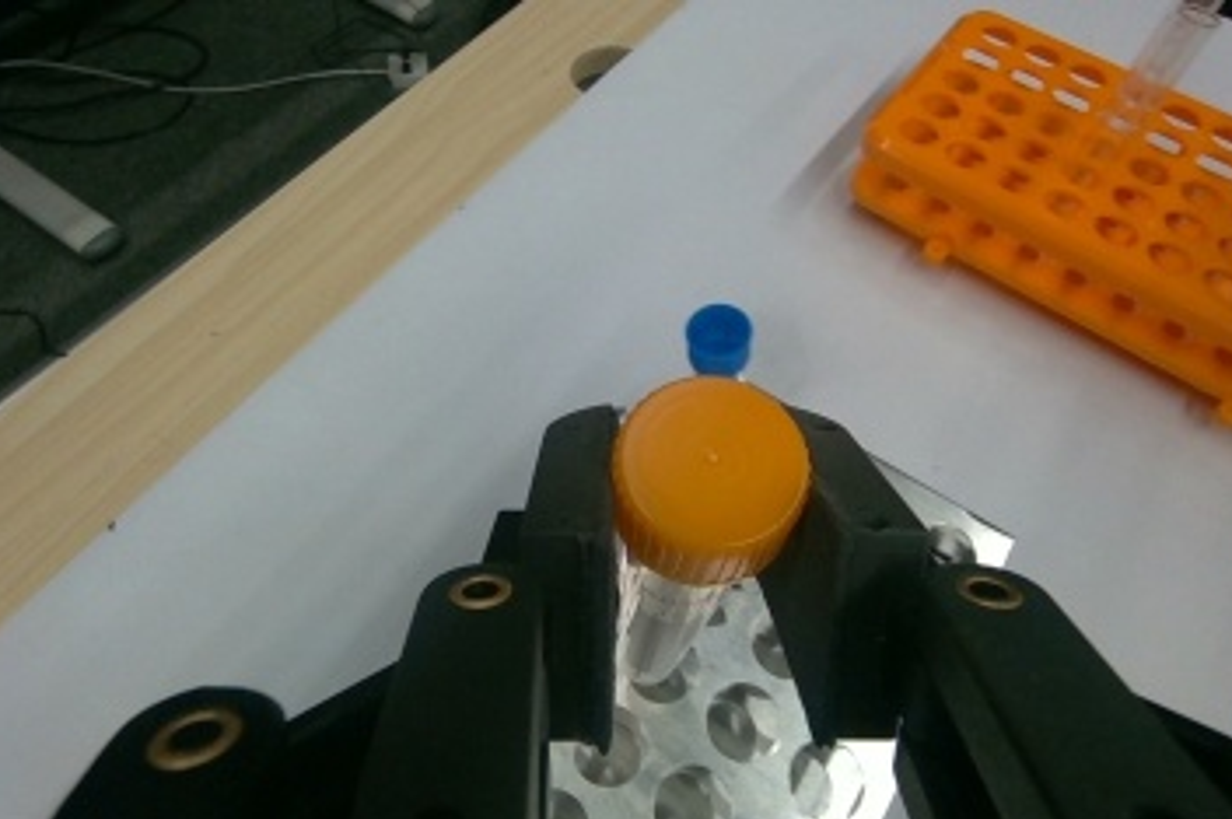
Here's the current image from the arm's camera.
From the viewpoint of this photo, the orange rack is 304mm away.
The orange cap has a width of 23mm.
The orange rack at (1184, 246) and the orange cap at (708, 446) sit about 312mm from each other.
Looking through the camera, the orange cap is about 93mm away.
